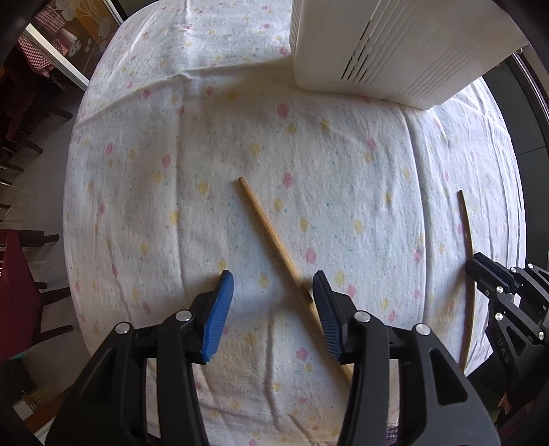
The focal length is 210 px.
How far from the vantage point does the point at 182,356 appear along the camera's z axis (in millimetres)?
53

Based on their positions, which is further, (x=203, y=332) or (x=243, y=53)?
(x=243, y=53)

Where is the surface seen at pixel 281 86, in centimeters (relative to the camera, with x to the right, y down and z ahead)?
(0.7, -10.3, 13.3)

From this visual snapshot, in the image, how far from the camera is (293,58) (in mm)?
111

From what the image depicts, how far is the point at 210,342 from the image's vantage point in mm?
68

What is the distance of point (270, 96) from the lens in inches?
5.21

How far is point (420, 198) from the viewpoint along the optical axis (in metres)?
0.13

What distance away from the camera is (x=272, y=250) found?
129 millimetres

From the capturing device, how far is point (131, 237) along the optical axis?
4.97 inches

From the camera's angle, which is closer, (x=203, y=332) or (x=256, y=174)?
(x=203, y=332)

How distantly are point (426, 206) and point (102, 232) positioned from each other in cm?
25.4

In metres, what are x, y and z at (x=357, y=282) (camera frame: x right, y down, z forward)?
(0.057, 0.039, 0.130)

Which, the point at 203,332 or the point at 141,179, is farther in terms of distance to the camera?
the point at 141,179

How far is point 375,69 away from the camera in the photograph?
9.8cm

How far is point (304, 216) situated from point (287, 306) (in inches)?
2.28

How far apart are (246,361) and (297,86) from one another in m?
0.20

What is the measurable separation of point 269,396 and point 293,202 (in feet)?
0.48
